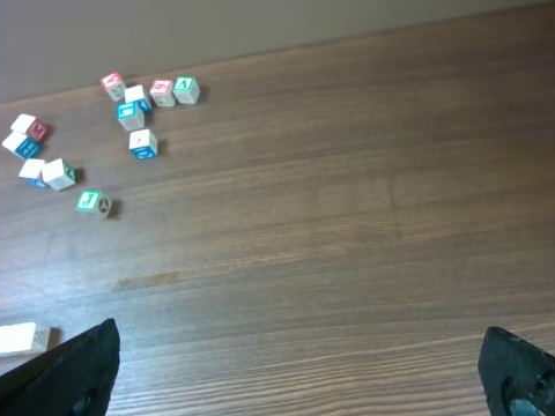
<question>What distance separates the point at (511,142) from the camera? Answer in a sentence.</question>
<answer>The z-distance from the camera to the point at (511,142) is 51.0 cm.</answer>
<question>What distance separates the point at (280,361) from the camera? Answer in a sentence.</question>
<answer>The z-distance from the camera to the point at (280,361) is 42.5 cm.</answer>
<question>What distance separates the point at (182,354) from the camera? Answer in a sentence.</question>
<answer>The z-distance from the camera to the point at (182,354) is 44.6 cm.</answer>
<question>What distance separates the point at (127,146) from the camera? Answer in a sentence.</question>
<answer>The z-distance from the camera to the point at (127,146) is 60.8 cm.</answer>
<question>What distance separates the point at (132,220) from the camera? Answer in a sentence.</question>
<answer>The z-distance from the camera to the point at (132,220) is 54.3 cm.</answer>
<question>What distance separates the point at (90,303) from the camera? Answer in a sentence.</question>
<answer>The z-distance from the camera to the point at (90,303) is 49.3 cm.</answer>
<question>Find the distance between the point at (291,286) and the camera. Answer in a sentence.</question>
<answer>The camera sees the point at (291,286) at a depth of 46.4 cm.</answer>
<question>Roughly how far is the point at (291,286) from the point at (280,361) in the actual scene? Answer in a sentence.</question>
<answer>The Euclidean distance from the point at (291,286) to the point at (280,361) measures 8.8 cm.</answer>
